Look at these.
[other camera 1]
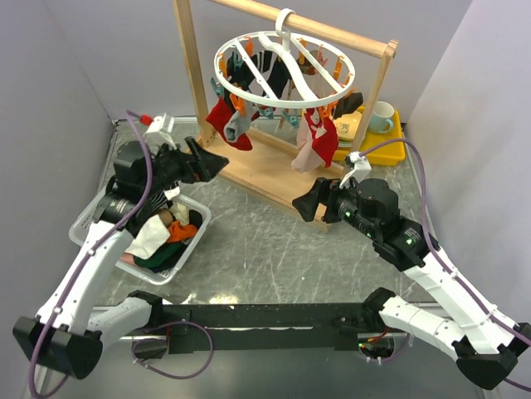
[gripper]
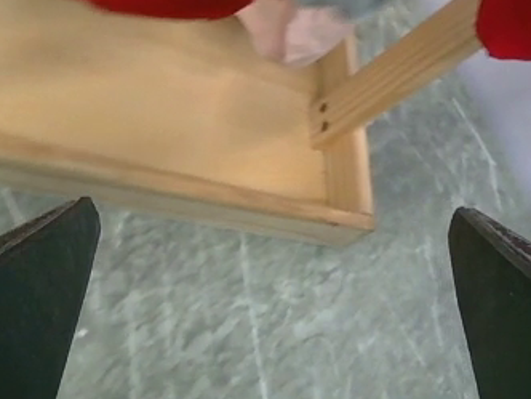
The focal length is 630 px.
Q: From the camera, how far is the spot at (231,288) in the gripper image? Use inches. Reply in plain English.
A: It's about 20.8 in away.
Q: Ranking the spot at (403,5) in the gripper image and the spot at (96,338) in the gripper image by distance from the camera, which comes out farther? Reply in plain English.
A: The spot at (403,5) in the gripper image.
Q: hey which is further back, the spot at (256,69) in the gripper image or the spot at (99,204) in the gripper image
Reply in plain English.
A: The spot at (256,69) in the gripper image is further away.
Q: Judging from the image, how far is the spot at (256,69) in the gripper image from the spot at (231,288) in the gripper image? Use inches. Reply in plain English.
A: roughly 8.7 in
